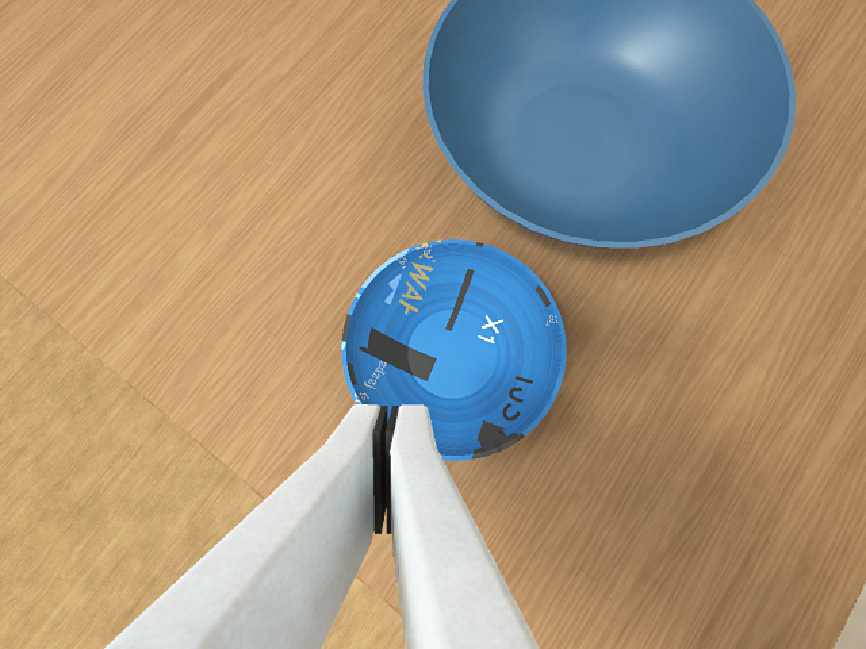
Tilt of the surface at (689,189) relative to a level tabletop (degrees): 45
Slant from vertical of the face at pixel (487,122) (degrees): 56
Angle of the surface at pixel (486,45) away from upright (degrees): 40
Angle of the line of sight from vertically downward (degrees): 13
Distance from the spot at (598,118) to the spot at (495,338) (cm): 15.1
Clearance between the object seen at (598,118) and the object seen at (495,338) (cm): 1.5
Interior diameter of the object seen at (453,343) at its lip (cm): 10.3
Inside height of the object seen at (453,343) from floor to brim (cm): 2.7
